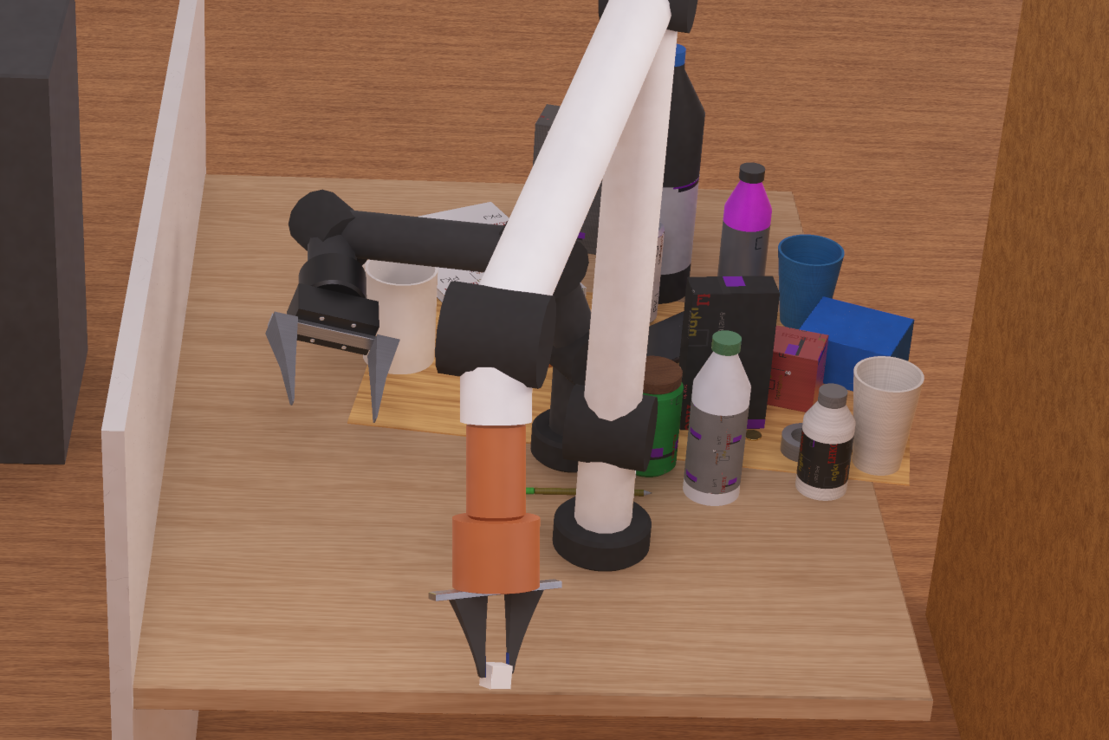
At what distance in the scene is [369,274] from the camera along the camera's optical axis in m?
2.949

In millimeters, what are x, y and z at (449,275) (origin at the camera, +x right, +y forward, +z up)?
(-125, 3167, 112)

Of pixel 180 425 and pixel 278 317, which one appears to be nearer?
pixel 278 317

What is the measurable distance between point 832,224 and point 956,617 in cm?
137.3

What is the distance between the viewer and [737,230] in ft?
10.241

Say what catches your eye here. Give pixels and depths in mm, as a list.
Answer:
- box [738, 315]: 2854 mm

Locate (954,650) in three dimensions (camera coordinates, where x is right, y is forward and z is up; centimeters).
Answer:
(54.6, 363.0, -38.3)

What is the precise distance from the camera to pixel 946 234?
4.851m

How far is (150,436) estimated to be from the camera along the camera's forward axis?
8.566 ft

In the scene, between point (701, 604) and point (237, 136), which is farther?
point (237, 136)

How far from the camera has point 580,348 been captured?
275.3cm

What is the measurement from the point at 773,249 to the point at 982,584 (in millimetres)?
546

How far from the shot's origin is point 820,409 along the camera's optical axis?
278.0 centimetres

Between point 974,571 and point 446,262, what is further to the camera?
point 974,571

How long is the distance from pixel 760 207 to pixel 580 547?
2.013 feet

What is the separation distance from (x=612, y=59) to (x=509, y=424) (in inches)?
15.33

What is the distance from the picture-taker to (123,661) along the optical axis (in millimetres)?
2452

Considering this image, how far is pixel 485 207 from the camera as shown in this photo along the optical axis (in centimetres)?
332.5
